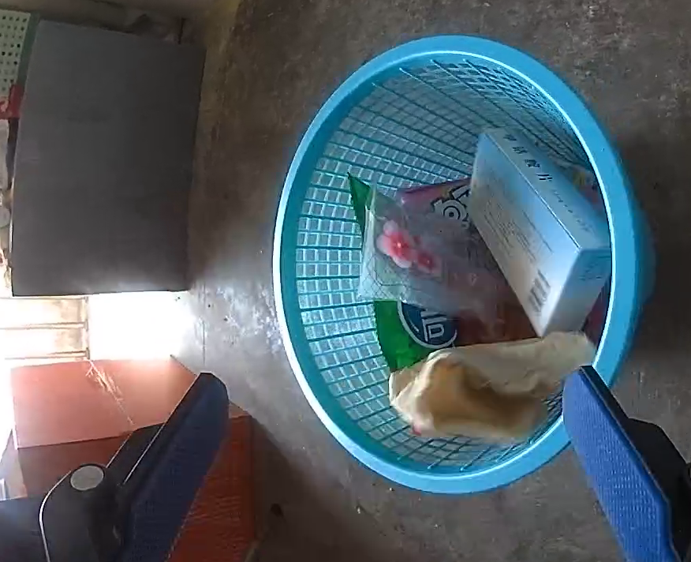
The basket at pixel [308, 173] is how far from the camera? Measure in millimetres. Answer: 332
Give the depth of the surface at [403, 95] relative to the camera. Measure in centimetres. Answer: 28.1
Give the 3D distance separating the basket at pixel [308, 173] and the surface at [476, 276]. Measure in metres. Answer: 0.137
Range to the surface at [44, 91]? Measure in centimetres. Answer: 77.2
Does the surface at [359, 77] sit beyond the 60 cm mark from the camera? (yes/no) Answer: No.
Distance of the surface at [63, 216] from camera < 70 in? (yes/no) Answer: Yes.
